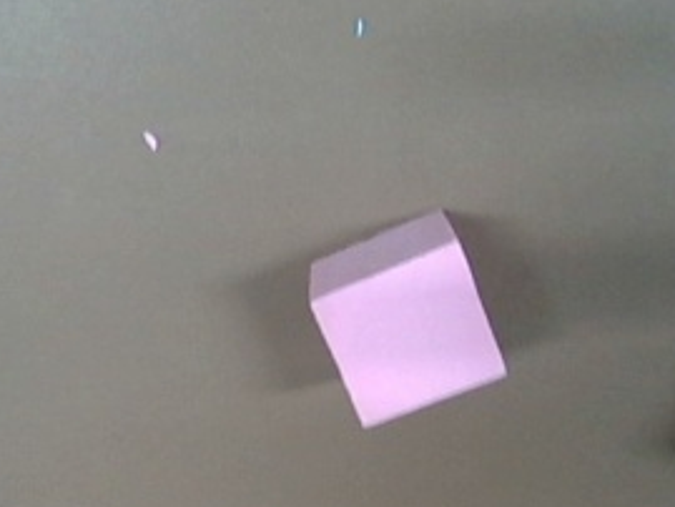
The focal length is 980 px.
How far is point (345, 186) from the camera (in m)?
0.428
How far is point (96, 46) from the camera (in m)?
0.412
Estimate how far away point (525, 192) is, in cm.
42.4
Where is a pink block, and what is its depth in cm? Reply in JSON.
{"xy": [400, 312], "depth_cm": 38.4}
